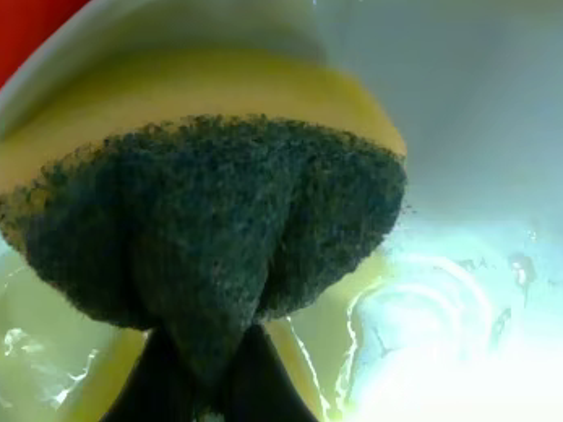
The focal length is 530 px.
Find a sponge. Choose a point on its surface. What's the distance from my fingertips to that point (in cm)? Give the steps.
Where the fingertips would meet: at (208, 320), depth ≈ 9.5 cm
Sponge: at (192, 189), depth ≈ 7.1 cm
Forward = object depth - fingertip depth = 7.1 - 9.5 = -2.4 cm
Right of the fingertips ≈ -0.2 cm
Down from the fingertips ≈ -2.6 cm
Total distance = √(forward² + right² + down²) = √((-2.4)² + (-0.2)² + (-2.6)²) = 3.5 cm
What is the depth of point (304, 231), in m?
0.080
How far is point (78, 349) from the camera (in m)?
0.097
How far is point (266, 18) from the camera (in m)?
0.085
